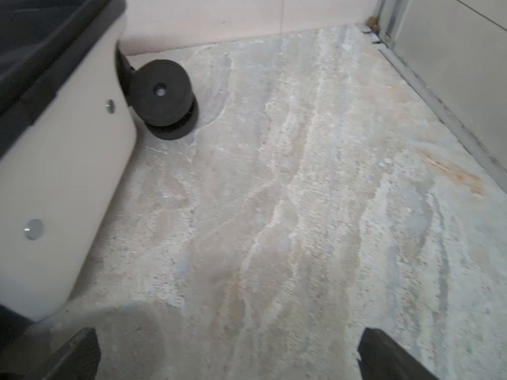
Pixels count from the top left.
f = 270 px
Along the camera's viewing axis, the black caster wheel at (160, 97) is 23.7 centimetres out.
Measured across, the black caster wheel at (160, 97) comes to 5.3 centimetres.
